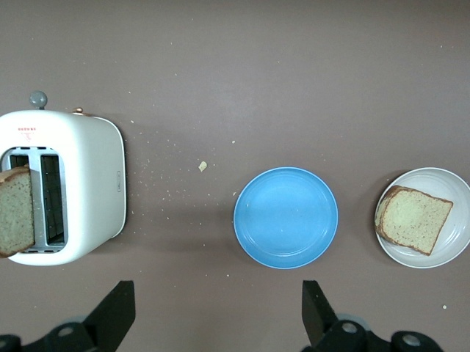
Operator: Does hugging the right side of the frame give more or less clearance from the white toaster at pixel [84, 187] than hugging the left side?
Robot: more
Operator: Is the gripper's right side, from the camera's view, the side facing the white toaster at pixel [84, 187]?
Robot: no
